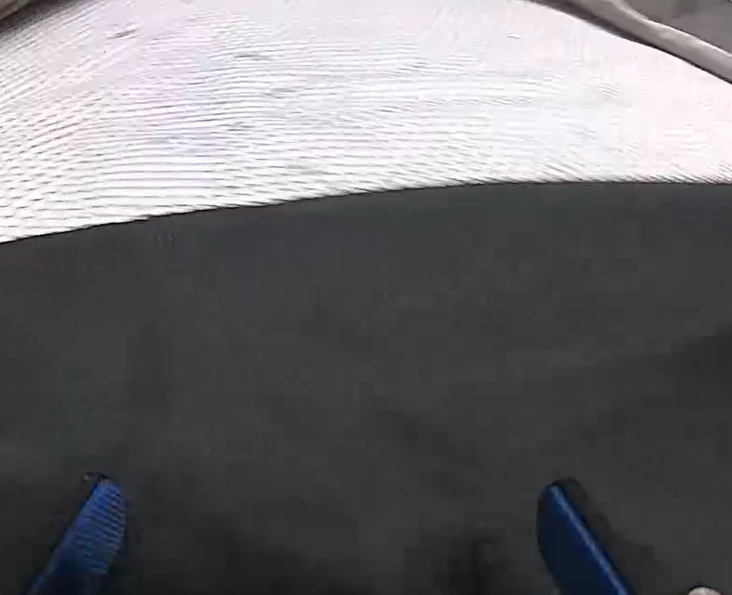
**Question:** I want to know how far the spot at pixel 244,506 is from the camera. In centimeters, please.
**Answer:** About 14 centimeters.

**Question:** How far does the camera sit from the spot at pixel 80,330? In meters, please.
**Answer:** That's 0.17 meters.

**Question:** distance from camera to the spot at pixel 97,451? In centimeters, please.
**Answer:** Roughly 15 centimeters.

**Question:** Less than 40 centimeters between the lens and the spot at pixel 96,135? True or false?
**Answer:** true

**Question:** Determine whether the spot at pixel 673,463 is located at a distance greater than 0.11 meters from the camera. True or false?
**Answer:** true

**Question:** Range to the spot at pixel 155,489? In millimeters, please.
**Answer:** 140 millimeters or so.

